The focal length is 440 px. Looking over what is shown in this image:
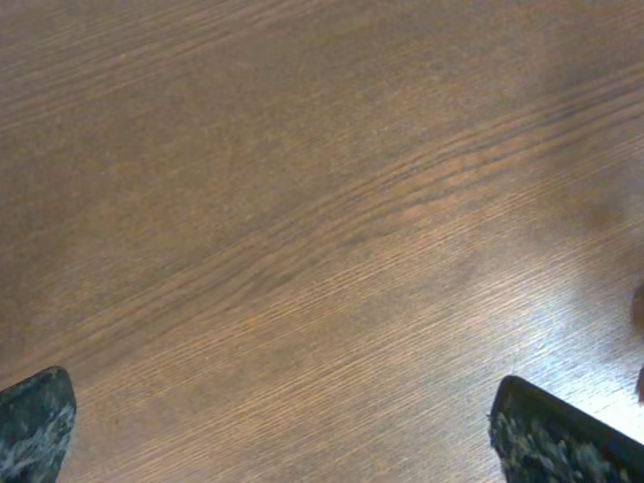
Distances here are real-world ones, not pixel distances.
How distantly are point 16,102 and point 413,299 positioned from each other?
0.982ft

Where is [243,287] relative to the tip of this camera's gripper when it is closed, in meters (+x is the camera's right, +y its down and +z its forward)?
(-0.043, -0.004, 0.180)

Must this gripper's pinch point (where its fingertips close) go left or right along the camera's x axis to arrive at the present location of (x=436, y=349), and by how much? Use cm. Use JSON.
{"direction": "right", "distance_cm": 7.9}

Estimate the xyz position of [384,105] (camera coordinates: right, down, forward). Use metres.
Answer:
(0.043, -0.095, 0.307)

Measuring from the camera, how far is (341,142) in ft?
0.981

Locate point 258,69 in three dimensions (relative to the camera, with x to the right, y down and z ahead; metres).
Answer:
(-0.045, -0.121, 0.304)

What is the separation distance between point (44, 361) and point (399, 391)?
0.219 m

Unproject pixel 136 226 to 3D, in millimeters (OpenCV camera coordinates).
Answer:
(-121, -10, 276)

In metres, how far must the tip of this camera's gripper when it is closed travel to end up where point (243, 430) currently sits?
0.188

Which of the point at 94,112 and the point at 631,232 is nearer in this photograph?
the point at 94,112

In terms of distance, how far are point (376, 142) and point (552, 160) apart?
123 millimetres

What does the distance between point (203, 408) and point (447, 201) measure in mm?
205

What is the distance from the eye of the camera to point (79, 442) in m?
0.249

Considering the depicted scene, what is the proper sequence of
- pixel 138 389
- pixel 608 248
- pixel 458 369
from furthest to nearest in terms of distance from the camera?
pixel 608 248, pixel 458 369, pixel 138 389

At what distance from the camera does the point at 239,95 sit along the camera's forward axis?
0.299 metres

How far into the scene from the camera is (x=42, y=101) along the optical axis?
285 mm

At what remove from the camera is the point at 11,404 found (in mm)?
70

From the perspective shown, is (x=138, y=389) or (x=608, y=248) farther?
(x=608, y=248)

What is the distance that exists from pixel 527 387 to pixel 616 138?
0.300m

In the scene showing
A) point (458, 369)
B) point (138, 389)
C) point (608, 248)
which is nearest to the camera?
point (138, 389)

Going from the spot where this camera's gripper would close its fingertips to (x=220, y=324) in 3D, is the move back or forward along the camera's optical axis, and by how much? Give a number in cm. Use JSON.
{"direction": "forward", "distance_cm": 17.5}

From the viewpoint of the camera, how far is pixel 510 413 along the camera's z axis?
9.3 cm

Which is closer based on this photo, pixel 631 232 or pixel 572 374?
pixel 572 374

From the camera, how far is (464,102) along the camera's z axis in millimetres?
313

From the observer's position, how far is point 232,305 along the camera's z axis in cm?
27.2

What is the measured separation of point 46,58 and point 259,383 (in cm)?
26.7

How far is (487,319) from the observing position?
28.6cm
